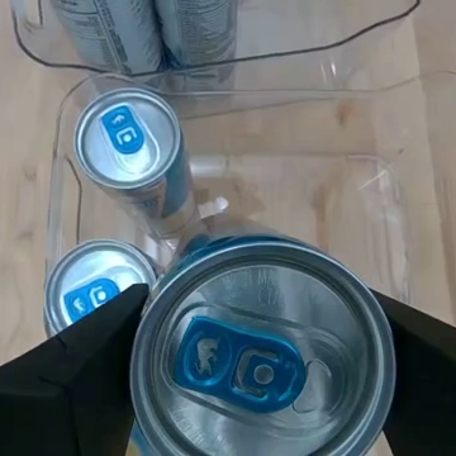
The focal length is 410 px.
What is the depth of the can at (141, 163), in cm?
19.9
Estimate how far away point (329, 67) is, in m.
0.364
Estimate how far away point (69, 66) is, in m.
0.361
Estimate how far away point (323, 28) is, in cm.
37.2
